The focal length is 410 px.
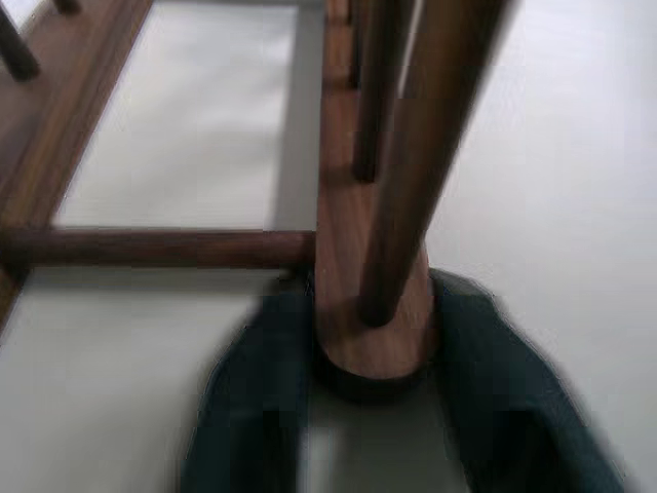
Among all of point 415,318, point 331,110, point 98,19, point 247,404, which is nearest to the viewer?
point 247,404

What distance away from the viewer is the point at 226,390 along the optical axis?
0.204 ft

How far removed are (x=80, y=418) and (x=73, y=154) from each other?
7.8 centimetres

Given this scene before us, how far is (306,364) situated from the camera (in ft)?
0.24

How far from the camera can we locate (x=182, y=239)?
0.327 feet

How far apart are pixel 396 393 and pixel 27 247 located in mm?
95

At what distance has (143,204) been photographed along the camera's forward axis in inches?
4.48

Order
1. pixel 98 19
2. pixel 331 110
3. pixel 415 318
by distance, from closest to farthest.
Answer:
pixel 415 318 → pixel 331 110 → pixel 98 19

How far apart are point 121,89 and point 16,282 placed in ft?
0.27

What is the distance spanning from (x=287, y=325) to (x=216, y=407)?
19 millimetres

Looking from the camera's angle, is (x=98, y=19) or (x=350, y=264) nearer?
(x=350, y=264)

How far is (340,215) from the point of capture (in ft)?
0.31

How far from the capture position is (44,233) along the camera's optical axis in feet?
0.33

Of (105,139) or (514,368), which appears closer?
(514,368)

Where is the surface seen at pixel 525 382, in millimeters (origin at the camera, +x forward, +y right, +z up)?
(63, 30, -21)

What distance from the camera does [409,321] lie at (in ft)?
0.26

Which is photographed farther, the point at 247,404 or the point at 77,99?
the point at 77,99

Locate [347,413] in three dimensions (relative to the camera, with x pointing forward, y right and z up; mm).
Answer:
(88, 4, -35)

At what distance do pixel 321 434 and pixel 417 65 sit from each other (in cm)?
7.2

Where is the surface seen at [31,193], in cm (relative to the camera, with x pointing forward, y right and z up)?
(10.6, -7.9, 1.5)

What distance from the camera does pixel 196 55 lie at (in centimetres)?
15.9

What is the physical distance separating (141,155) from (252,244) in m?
0.06

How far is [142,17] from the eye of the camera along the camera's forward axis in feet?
0.56
